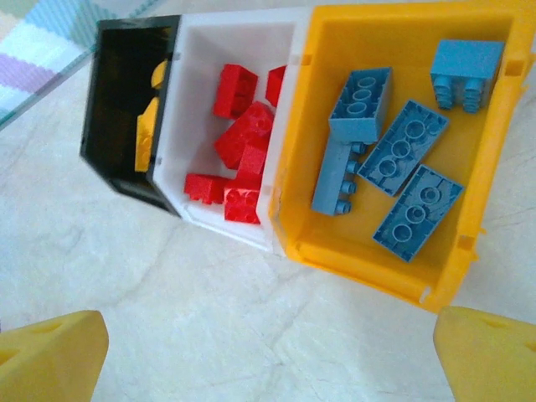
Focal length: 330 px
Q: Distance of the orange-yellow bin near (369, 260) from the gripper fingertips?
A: 0.156 m
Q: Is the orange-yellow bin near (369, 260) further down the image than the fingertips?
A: no
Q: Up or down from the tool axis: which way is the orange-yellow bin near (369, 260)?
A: down
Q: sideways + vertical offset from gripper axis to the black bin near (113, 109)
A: left 0.169 m and up 0.005 m
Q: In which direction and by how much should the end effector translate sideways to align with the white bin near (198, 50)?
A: left 0.059 m
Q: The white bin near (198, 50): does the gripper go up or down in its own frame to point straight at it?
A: up
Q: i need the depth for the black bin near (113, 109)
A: 0.360 m
